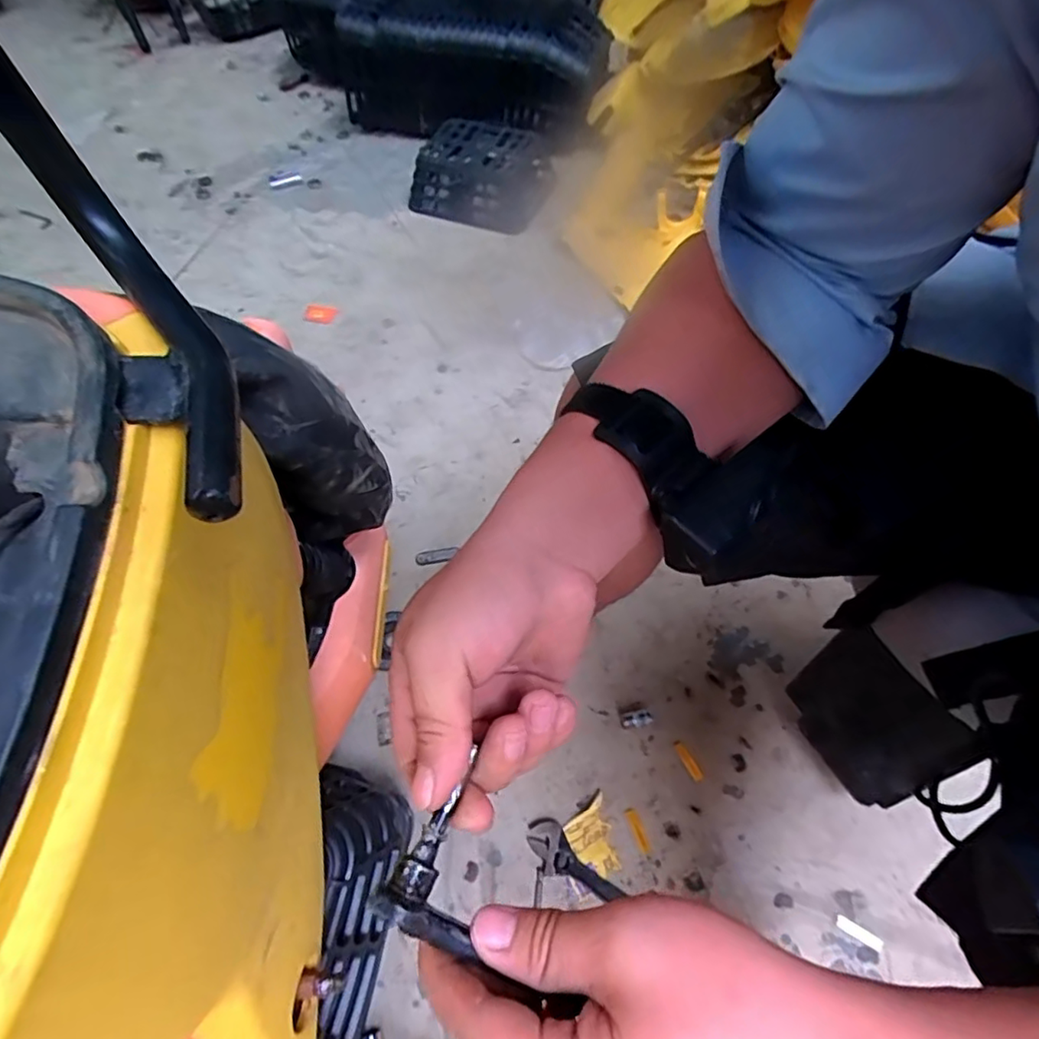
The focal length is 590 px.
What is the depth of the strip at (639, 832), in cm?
72.6
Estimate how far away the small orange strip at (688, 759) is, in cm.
76.6
